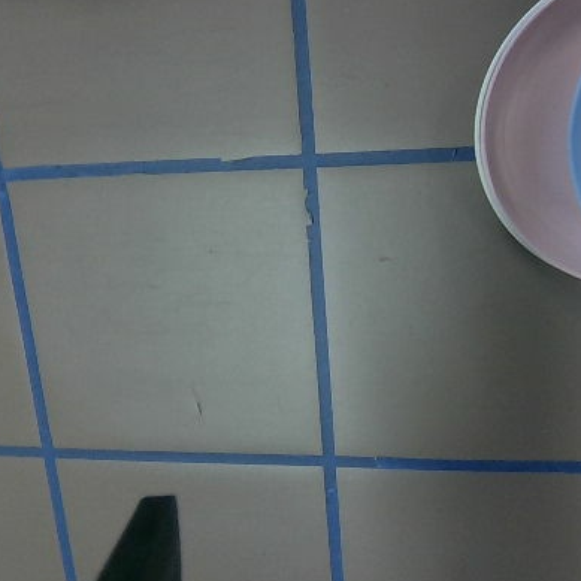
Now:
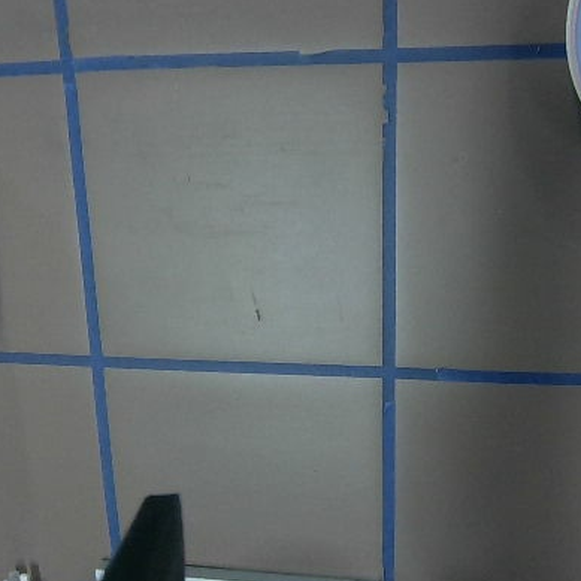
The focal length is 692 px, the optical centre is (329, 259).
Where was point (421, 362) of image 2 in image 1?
[360, 450]
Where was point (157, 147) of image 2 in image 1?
[90, 251]
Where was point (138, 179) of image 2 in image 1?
[74, 282]
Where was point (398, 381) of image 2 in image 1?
[338, 469]
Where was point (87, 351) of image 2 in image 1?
[38, 443]
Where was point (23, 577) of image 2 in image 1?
out of view
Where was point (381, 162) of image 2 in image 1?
[308, 262]
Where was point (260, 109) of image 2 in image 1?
[187, 214]
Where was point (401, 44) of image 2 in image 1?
[319, 149]
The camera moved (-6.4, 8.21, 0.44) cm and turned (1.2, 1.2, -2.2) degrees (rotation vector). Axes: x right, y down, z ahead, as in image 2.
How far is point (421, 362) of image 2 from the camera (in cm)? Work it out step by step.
Same point in image 1: (360, 450)
Lens distortion: small
Without the rotation = (360, 450) rotated by (-1.2, -1.2, 2.2) degrees = (338, 466)
Disparity in y = 466 - 362 = 104 px
Pixels from centre = 466 - 259 = 207 px
Depth = (focal length × move down - pixels from centre × move ahead) / disparity = (692 × 8.21 - 207 × 0.44) / 104 = (5681.32 - 91.08) / 104 = 5590.24 / 104 = 53.8 cm
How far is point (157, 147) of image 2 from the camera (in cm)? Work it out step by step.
Same point in image 1: (90, 251)
Lens distortion: small
Without the rotation = (90, 251) rotated by (-1.2, -1.2, 2.2) degrees = (74, 256)
Disparity in y = 256 - 147 = 109 px
Pixels from centre = 256 - 259 = -3 px
Depth = (focal length × move down - pixels from centre × move ahead) / disparity = (692 × 8.21 - (-3) × 0.44) / 109 = (5681.32 - (-1.32)) / 109 = 5682.64 / 109 = 52.1 cm
